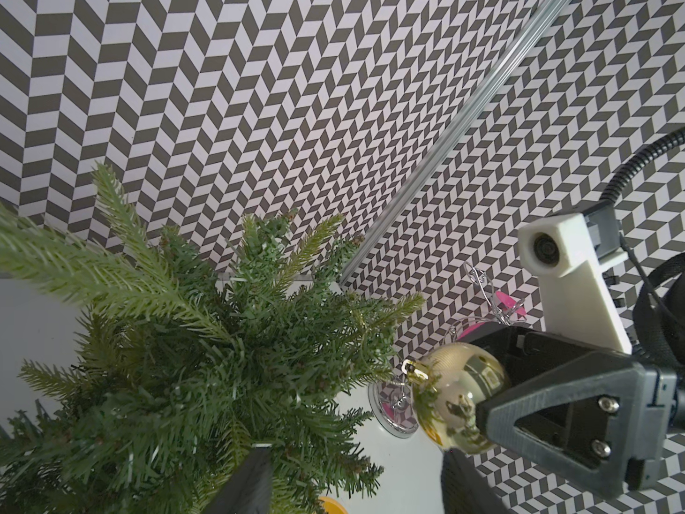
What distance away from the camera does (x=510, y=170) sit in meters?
0.702

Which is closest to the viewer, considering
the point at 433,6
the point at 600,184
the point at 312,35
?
the point at 312,35

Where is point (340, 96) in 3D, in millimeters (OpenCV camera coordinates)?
(-3, -242, 526)

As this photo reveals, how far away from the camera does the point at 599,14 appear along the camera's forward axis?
2.026 feet

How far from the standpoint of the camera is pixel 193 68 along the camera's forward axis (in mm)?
387

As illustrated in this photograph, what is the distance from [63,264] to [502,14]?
75.6 centimetres

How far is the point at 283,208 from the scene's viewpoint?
63.2cm

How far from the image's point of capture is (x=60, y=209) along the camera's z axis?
0.421m

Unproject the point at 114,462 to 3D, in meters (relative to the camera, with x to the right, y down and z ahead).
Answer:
(-0.111, 0.094, 0.144)

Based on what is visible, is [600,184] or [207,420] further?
[600,184]

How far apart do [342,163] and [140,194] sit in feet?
1.167

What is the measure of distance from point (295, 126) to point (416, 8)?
23.9 cm

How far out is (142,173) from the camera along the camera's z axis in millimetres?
440

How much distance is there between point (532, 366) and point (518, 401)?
0.071 metres

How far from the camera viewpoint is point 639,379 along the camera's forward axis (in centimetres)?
15.4

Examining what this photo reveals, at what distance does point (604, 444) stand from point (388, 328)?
0.118 metres

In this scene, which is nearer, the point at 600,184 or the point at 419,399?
the point at 419,399

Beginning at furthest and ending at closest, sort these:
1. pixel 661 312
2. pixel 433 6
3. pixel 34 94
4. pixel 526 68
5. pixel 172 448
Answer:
pixel 526 68
pixel 433 6
pixel 34 94
pixel 661 312
pixel 172 448

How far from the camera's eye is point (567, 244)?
185 mm

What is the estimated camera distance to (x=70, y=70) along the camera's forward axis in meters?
0.333

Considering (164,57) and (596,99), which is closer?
(164,57)

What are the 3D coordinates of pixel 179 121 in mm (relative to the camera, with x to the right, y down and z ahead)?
(-215, -167, 418)

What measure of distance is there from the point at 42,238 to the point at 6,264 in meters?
0.014
